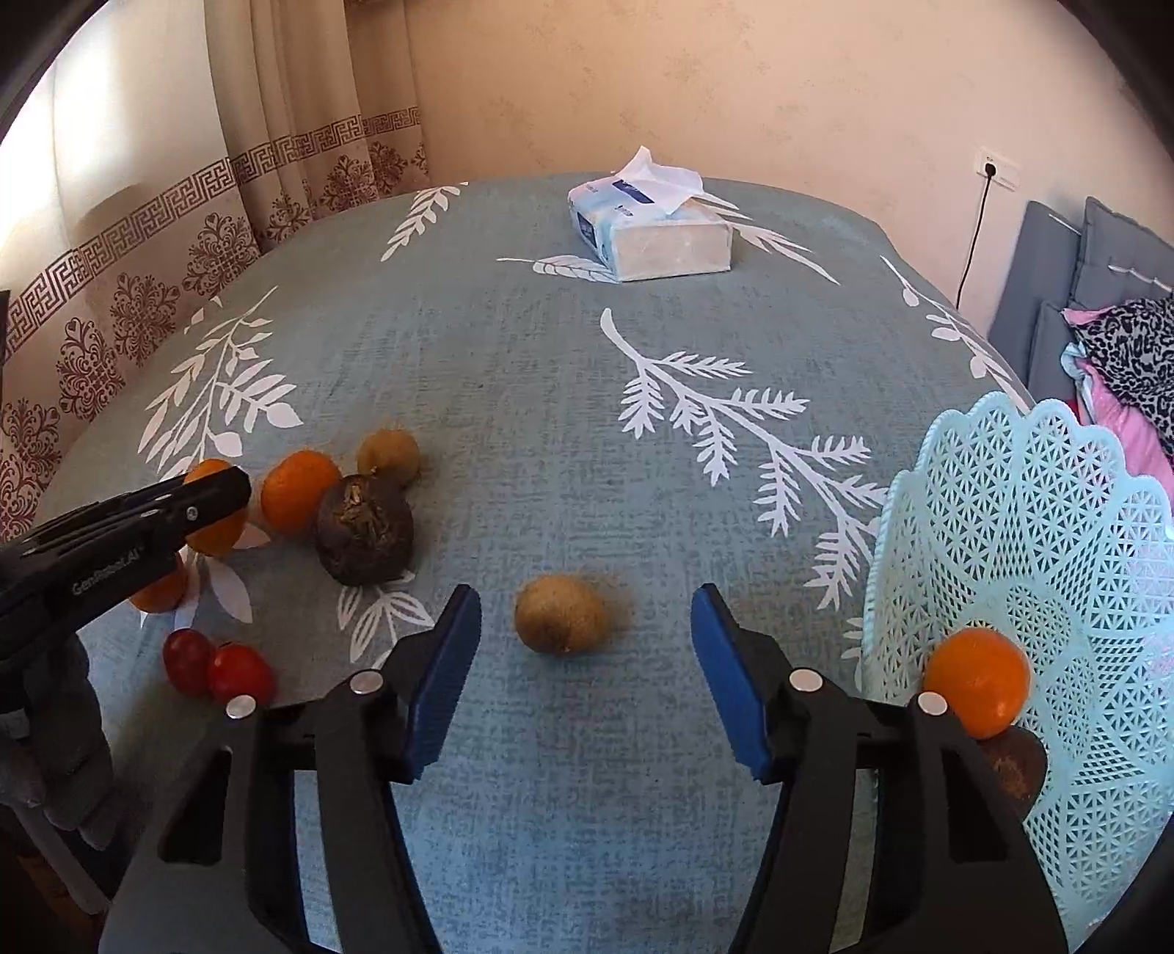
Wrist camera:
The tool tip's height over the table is 1.7 cm.
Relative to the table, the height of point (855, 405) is 0.0 cm.
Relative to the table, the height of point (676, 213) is 4.7 cm.
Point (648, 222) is 4.3 cm above the table.
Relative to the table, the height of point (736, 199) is 1.5 cm.
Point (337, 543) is 2.2 cm above the table.
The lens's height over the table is 14.1 cm.
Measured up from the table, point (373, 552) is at 1.6 cm.
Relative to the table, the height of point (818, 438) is 0.0 cm.
